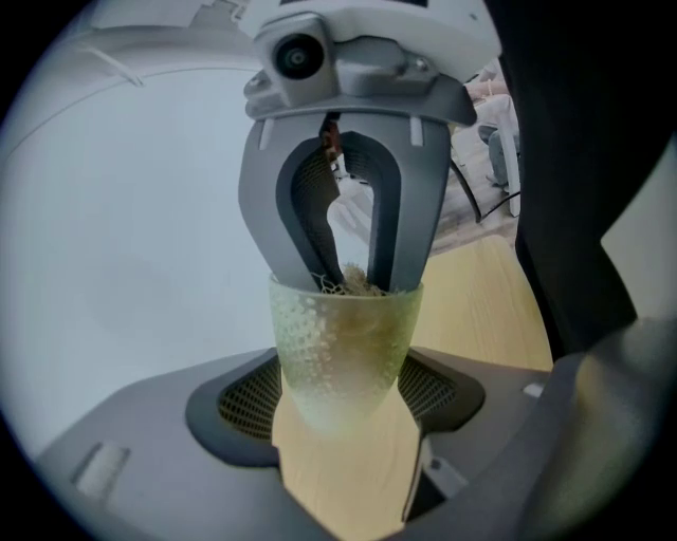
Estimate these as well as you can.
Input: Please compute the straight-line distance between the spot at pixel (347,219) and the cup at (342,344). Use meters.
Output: 0.937 m
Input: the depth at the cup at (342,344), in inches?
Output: About 2.2 in from the camera.
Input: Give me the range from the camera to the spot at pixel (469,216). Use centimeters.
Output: Estimated at 108.6 cm.
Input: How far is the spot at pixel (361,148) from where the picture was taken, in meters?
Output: I'd say 0.056 m.
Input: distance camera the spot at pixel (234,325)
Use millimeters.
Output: 405 mm from the camera.
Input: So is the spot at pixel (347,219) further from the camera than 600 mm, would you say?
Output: Yes.
